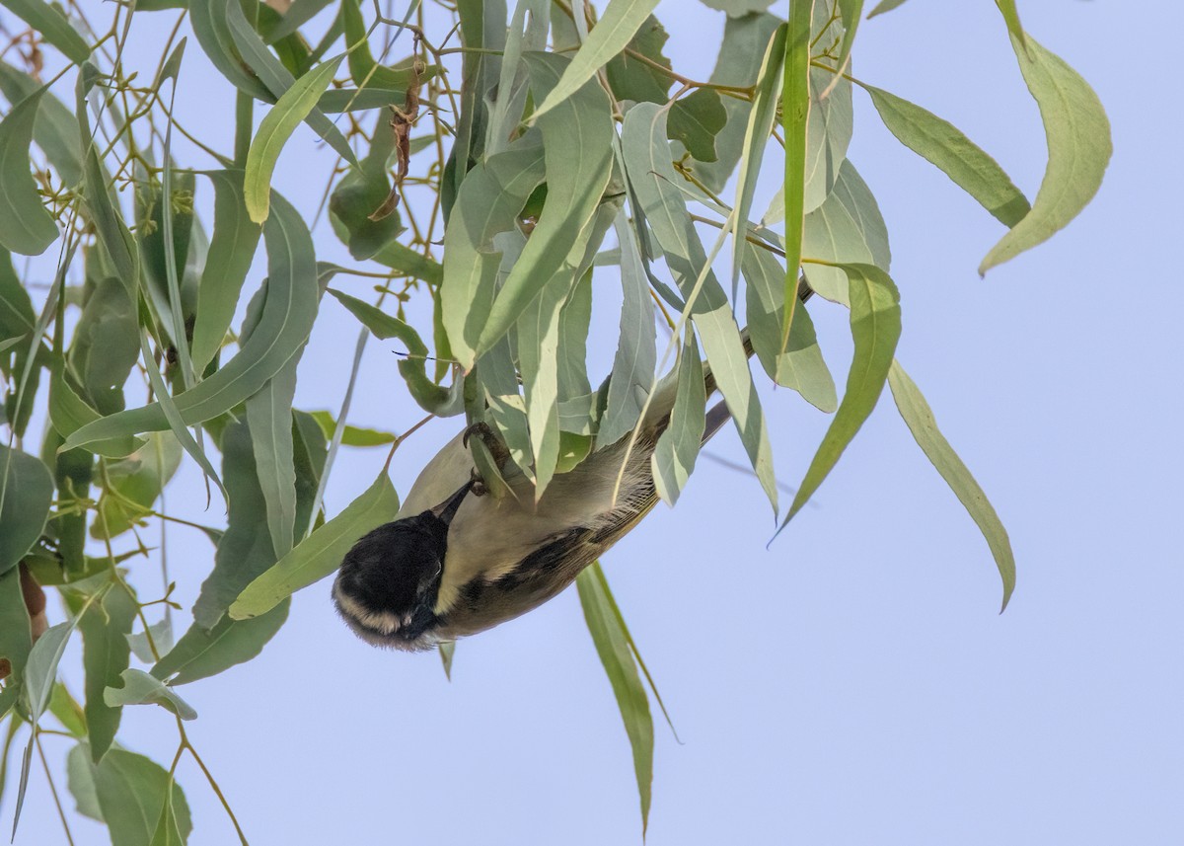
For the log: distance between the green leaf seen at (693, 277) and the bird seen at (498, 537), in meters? About 0.124 m, straight-line.
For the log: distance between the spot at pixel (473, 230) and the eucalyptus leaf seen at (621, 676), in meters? About 0.158 m, straight-line.
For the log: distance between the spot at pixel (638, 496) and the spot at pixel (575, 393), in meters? About 0.096 m, straight-line.
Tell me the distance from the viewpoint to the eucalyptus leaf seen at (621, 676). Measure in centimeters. Around 49.3 cm.
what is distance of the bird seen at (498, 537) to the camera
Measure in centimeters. Around 48.9 cm.
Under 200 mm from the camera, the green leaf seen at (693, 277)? nope
